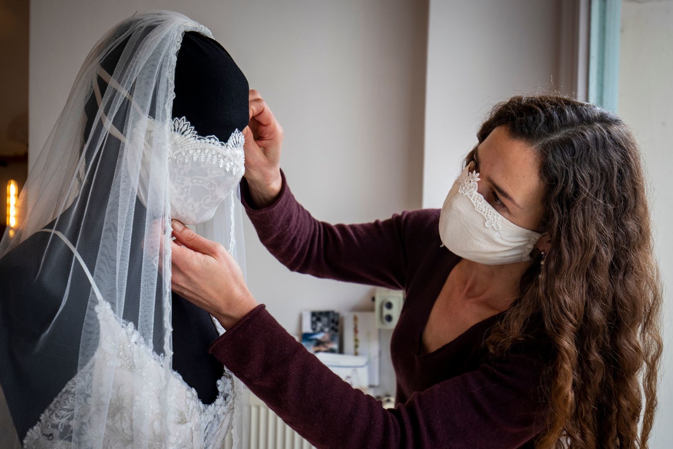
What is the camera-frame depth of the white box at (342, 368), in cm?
209.4
